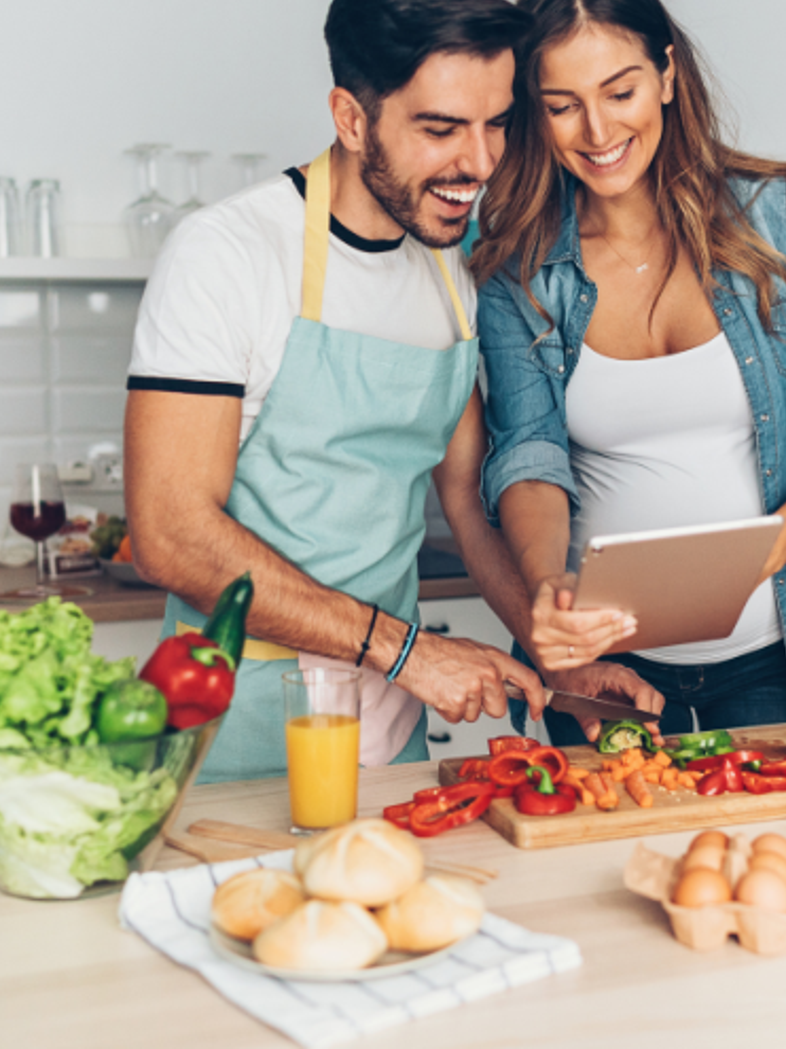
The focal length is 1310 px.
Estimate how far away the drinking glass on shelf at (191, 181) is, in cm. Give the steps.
Opposite edges: (180, 151), (180, 219)
Actual span: about 15.2 cm
Apparent span = 219 - 151 = 68 px
Depth = focal length * actual span / apparent span = 1310 * 15.2 / 68 = 292.8 cm
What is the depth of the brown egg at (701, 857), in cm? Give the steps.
Opposite edges: (683, 859), (724, 857)
Actual span: about 3.3 cm
Apparent span = sqrt((724 - 683)^2 + (859 - 857)^2) = 41 px
Depth = focal length * actual span / apparent span = 1310 * 3.3 / 41 = 105.4 cm
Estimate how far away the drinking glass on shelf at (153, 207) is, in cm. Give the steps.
Opposite edges: (150, 143), (149, 258)
Actual span: about 24.6 cm
Apparent span = sqrt((150 - 149)^2 + (258 - 143)^2) = 115 px
Depth = focal length * actual span / apparent span = 1310 * 24.6 / 115 = 280.2 cm
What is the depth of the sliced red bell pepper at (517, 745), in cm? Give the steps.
Opposite edges: (488, 750), (541, 744)
Actual span: about 5.6 cm
Apparent span = sqrt((541 - 488)^2 + (750 - 744)^2) = 53 px
Depth = focal length * actual span / apparent span = 1310 * 5.6 / 53 = 138.4 cm
